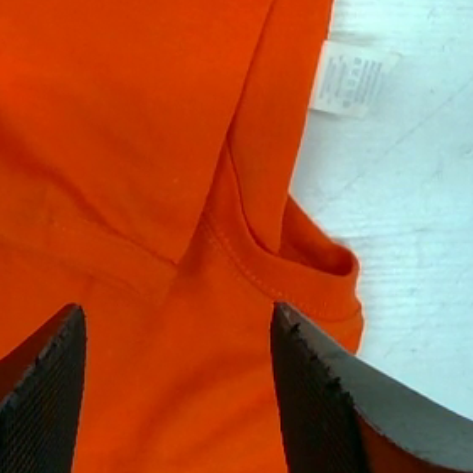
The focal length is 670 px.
Input: In which horizontal direction must the collar at (308, 254) be translated to be centred in the frame?
Output: left
Input: Going by the picture alone, is the white label at (353, 78) up or down from the collar at (308, 254)? One word.
Output: up
Input: The white label at (353, 78) narrower than 0.0096 m? Write 1 for yes and 0 for no.
Output: 0
Input: Which horizontal direction should the white label at (353, 78) be moved so that it is in the centre of the image, not off to one side?
Output: left
